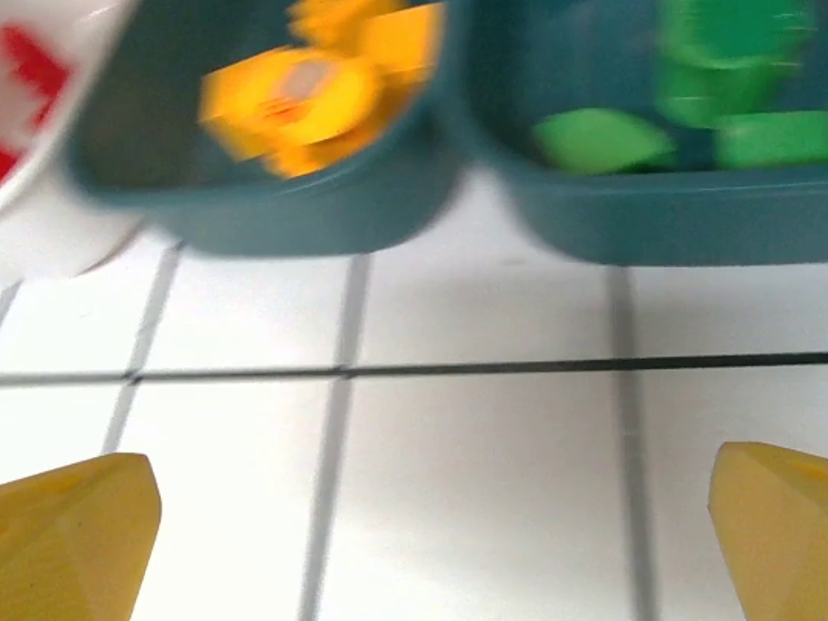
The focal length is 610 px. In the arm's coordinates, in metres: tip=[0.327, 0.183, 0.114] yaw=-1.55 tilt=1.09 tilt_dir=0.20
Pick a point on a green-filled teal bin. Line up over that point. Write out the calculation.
Green-filled teal bin: at (559, 37)
Going straight down, the gripper lands at: (544, 568)
Gap right in the image ≈ 0.035 m
Gap up in the image ≈ 0.206 m
Image right, in the arm's axes = (cos(yaw), sin(yaw)) = (cos(-1.55), sin(-1.55)) = (0.021, -1.000)
Image up, in the arm's axes = (-sin(yaw), cos(yaw)) = (1.000, 0.021)
Move = gap right × image right + gap up × image up = 0.035 × (0.021, -1.000) + 0.206 × (1.000, 0.021) = (0.207, -0.031) m
Target = tip + move = (0.327, 0.183) + (0.207, -0.031) = (0.534, 0.152) m
Distance to move = √(0.207² + (-0.031)²) = 0.209 m
Lined up before moving (within 0.02 m)? 0.209 ≥ 0.02, so no
